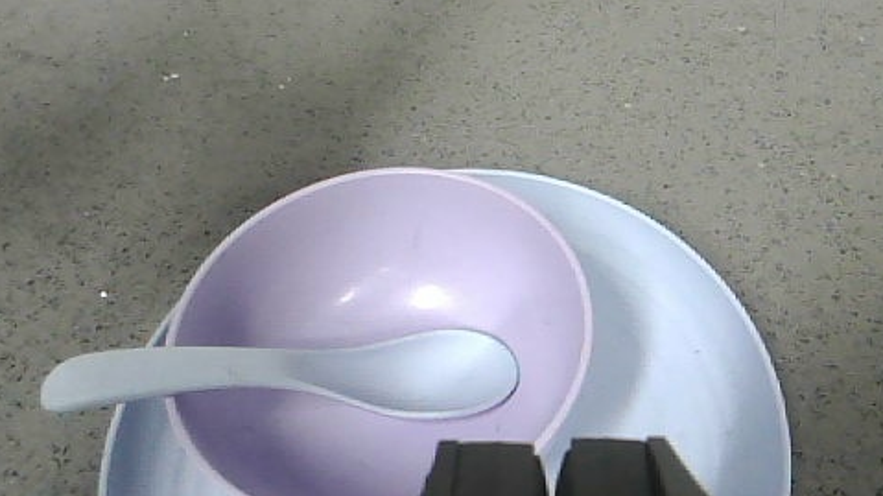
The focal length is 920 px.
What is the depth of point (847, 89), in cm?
44.3
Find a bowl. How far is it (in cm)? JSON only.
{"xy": [373, 255], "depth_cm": 34.6}
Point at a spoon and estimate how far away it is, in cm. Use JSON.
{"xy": [437, 375], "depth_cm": 33.9}
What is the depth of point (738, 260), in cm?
37.9
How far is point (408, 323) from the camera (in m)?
0.355
